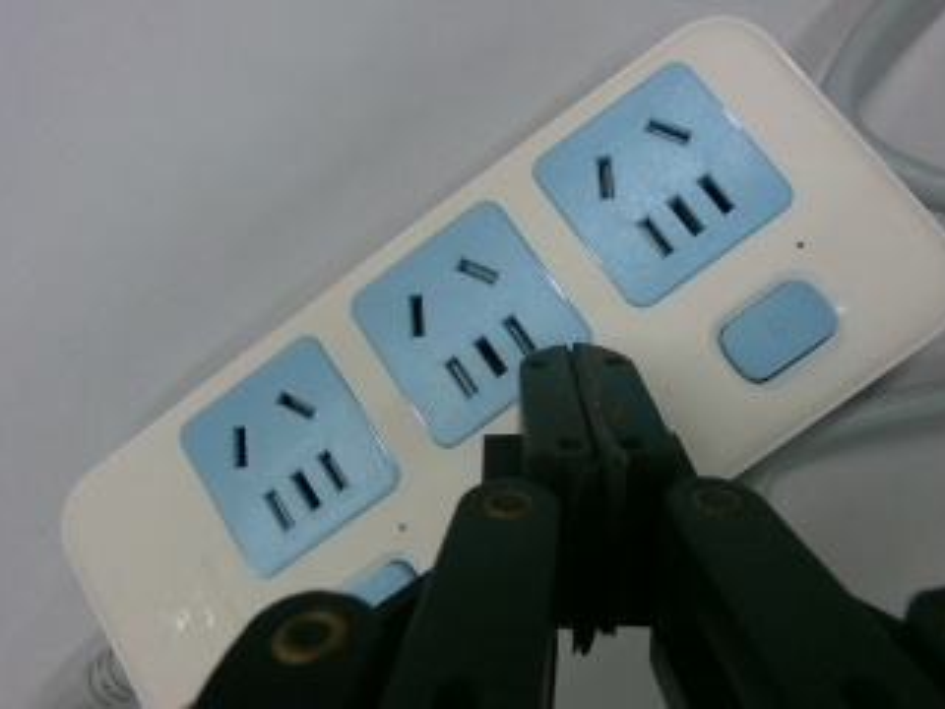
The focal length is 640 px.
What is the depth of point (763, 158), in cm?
11.3
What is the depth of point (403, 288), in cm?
11.9
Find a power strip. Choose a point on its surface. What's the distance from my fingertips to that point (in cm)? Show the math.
Where the fingertips would meet: pixel (574, 397), depth ≈ 11.4 cm
Power strip: pixel (695, 231), depth ≈ 11.3 cm
Ahead = object depth − fingertip depth = 11.3 − 11.4 = -0.1 cm
Right of the fingertips ≈ 2.1 cm
Down from the fingertips ≈ -2.9 cm
Total distance = √(ahead² + right² + down²) = √((-0.1)² + 2.1² + (-2.9)²) = 3.6 cm
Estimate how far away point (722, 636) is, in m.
0.057
